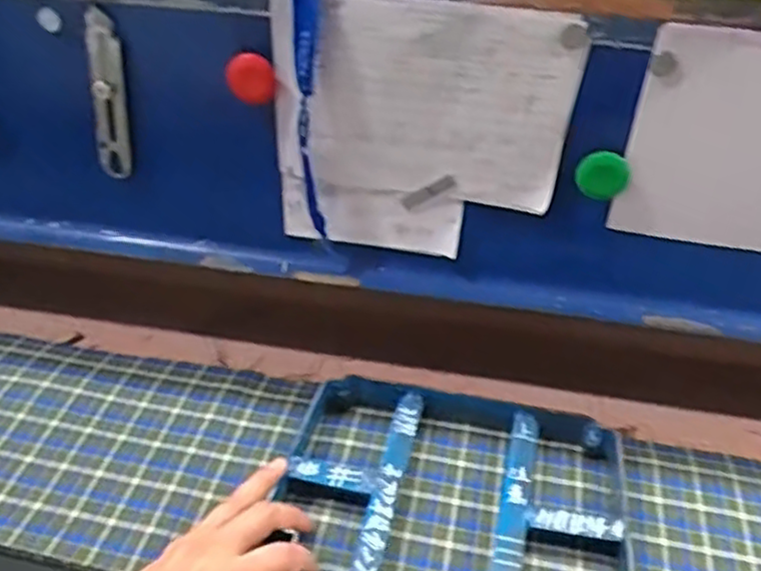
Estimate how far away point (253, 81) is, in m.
0.562
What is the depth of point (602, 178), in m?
0.549
